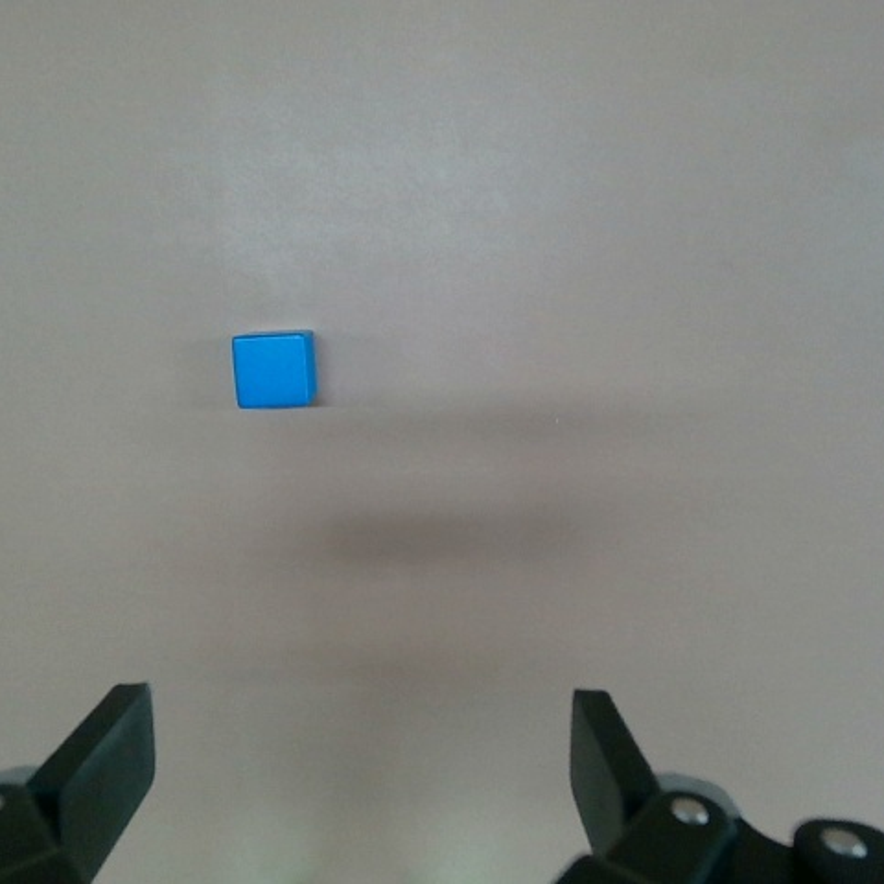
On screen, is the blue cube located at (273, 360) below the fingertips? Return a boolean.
False
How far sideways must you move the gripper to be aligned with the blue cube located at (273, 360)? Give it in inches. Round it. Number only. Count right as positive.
-3
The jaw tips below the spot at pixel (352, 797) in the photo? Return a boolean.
False
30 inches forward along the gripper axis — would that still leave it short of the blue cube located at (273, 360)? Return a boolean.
False
